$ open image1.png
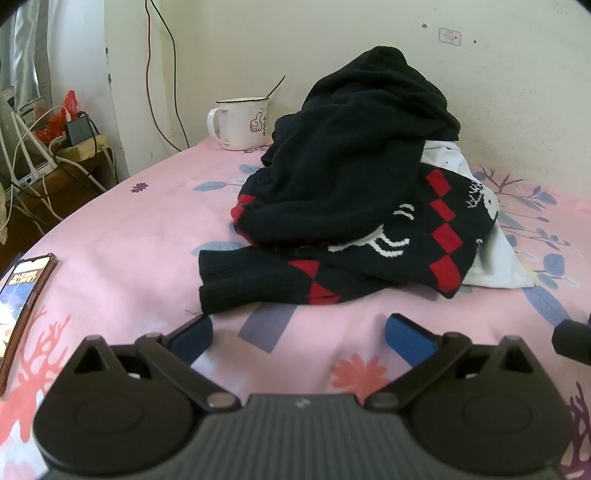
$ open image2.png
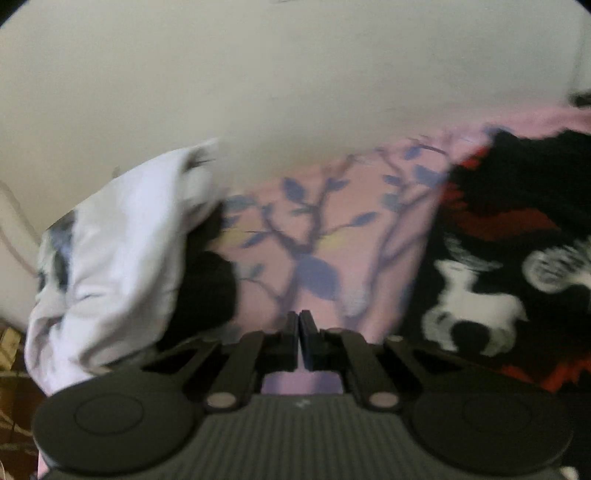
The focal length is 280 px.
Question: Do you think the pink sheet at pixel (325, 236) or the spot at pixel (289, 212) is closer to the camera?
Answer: The pink sheet at pixel (325, 236).

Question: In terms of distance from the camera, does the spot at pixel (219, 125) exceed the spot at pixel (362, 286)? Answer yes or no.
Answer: Yes.

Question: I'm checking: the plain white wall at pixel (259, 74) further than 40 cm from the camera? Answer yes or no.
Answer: No.

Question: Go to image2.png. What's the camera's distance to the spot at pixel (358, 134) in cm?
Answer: About 27.5 cm.

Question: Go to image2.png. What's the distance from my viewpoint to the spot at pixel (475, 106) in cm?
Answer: About 24.2 cm.

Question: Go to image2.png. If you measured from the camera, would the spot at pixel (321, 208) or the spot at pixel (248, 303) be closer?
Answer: The spot at pixel (248, 303).

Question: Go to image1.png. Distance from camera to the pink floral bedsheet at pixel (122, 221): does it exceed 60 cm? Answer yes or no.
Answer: No.

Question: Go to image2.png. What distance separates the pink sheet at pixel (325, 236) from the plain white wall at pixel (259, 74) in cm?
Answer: About 17.1 cm.

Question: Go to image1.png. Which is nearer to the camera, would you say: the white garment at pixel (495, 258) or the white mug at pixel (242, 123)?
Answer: The white garment.

